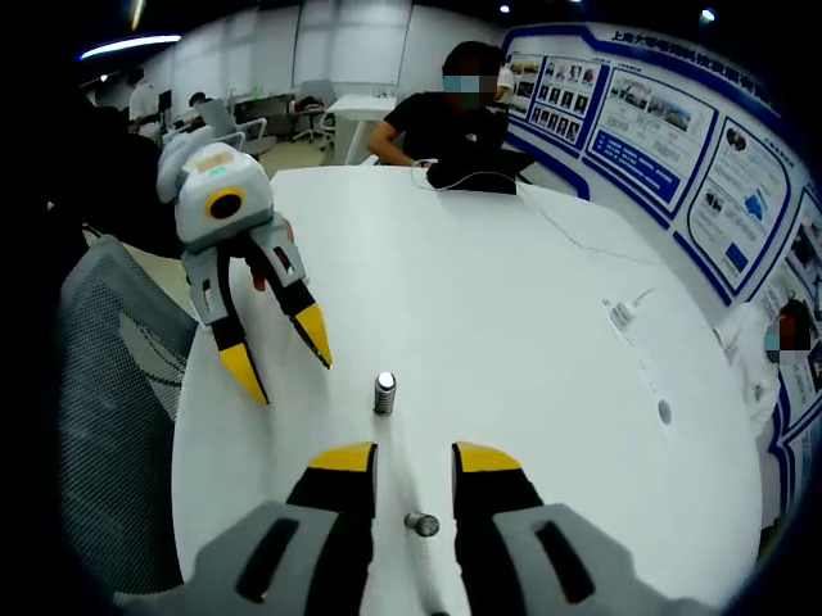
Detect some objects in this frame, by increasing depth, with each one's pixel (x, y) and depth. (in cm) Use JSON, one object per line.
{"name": "silver metal bolt", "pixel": [424, 525], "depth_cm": 12.2}
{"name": "silver metal bolt", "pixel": [385, 384], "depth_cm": 18.0}
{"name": "white desk", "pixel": [537, 326], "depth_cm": 31.7}
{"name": "black laptop", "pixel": [486, 171], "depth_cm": 54.8}
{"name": "white desk", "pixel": [362, 109], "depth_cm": 141.3}
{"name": "gray office chair", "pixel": [320, 122], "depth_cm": 262.4}

